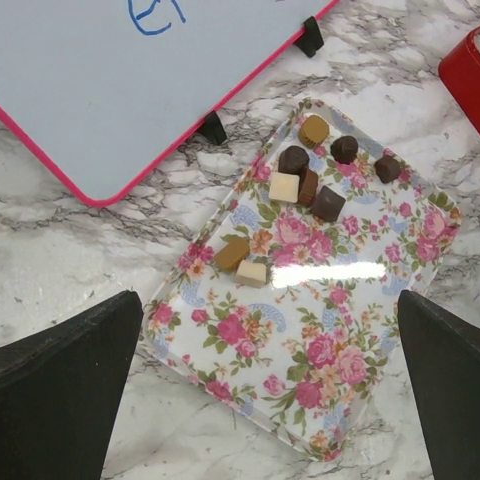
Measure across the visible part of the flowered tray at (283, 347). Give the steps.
Actual size ≈ 26.6 cm
Opposite edges: (226, 403), (380, 182)
Size in the image = √((380 - 226)² + (403 - 182)²) = 269 px
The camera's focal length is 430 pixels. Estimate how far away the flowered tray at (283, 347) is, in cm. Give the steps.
Distance = focal length · actual size / size in the image = 430 · 26.6 / 269 = 42.5 cm
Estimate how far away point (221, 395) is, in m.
0.362
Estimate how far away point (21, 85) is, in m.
0.282
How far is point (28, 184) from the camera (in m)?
0.368
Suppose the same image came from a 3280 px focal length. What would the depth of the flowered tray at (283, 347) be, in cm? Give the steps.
Distance = focal length · actual size / size in the image = 3280 · 26.6 / 269 = 324.3 cm
